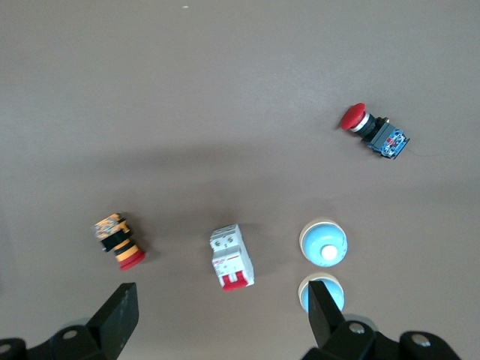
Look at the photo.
Dragging the red button at column 352, row 118 to the right in the image: toward the centre or away from the centre?
away from the centre
To keep a tool well away from the white circuit breaker at column 232, row 262, on which side of the red button at column 352, row 118 should it wait, left or right in the image?
right
